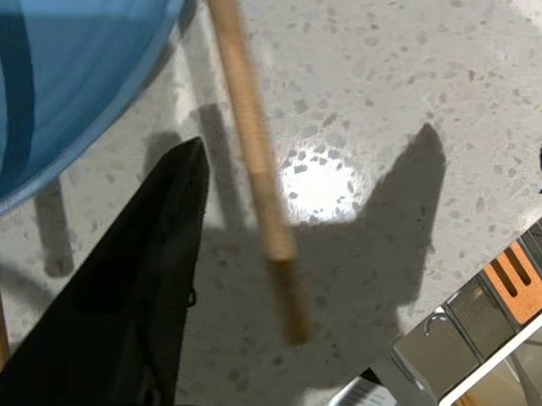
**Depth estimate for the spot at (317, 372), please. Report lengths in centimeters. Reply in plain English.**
17.9 centimetres from the camera.

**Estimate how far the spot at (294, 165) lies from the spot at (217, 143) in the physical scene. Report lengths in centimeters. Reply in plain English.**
About 2.6 centimetres.

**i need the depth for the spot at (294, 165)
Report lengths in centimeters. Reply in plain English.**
It's 17.2 centimetres away.

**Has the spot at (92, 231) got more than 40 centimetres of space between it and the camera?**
No.

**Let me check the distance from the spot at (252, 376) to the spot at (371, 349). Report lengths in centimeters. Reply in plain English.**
That's roughly 4.1 centimetres.

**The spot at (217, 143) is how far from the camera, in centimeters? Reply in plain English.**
It's 17.0 centimetres away.

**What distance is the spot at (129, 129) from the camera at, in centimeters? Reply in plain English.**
The camera is 17.0 centimetres from the spot at (129, 129).

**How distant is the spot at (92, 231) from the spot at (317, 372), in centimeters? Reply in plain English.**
roughly 8.6 centimetres

